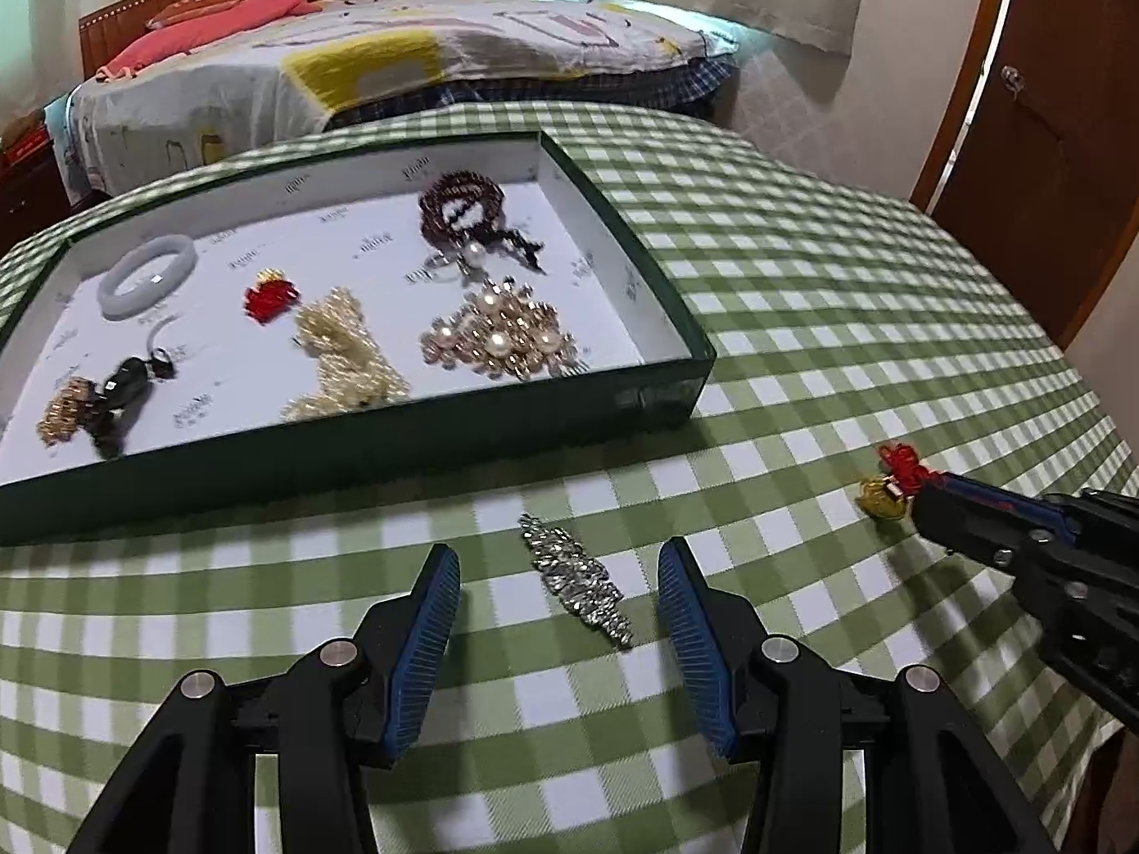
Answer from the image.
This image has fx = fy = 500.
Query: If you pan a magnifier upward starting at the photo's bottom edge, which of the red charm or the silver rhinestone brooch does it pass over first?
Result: The silver rhinestone brooch.
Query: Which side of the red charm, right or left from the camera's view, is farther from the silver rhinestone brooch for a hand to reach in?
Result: Left.
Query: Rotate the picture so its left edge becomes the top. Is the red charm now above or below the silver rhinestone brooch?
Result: Above.
